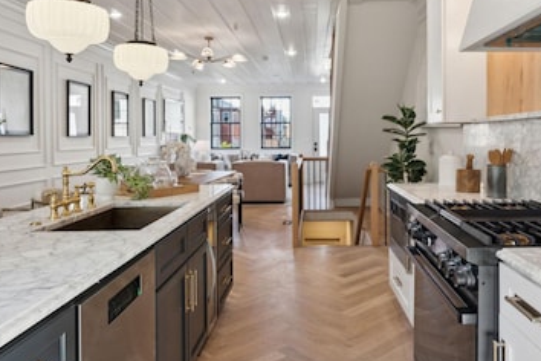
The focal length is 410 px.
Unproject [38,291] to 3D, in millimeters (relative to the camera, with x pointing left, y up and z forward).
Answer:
(571, -268, 1151)

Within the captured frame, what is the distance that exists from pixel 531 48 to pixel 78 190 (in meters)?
2.53

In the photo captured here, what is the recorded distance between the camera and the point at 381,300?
325 cm

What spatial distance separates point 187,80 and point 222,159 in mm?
2956

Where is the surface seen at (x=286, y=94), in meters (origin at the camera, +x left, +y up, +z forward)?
(-0.53, 2.59, 11.89)

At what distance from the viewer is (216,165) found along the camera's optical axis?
28.7 ft

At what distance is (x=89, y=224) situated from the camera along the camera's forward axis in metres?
2.34

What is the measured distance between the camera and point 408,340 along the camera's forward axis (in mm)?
2648

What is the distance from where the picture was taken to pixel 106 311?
1.41m

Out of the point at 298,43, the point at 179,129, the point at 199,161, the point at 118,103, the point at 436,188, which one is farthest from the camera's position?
the point at 179,129

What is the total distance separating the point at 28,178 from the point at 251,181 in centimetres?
360

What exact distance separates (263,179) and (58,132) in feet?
11.3

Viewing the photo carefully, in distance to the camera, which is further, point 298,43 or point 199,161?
point 199,161

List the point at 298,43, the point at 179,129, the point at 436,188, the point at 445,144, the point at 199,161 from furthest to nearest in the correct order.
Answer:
the point at 179,129
the point at 199,161
the point at 298,43
the point at 445,144
the point at 436,188

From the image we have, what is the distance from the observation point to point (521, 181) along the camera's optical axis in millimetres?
2220

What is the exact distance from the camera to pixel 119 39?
6.55 metres

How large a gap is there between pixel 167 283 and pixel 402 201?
168cm

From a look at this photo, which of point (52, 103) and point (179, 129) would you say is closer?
point (52, 103)

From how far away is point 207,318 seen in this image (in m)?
2.66

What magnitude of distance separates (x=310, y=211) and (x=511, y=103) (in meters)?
4.05

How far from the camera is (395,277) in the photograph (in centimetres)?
322

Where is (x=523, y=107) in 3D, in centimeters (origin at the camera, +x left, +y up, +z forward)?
(-146, 42, 216)
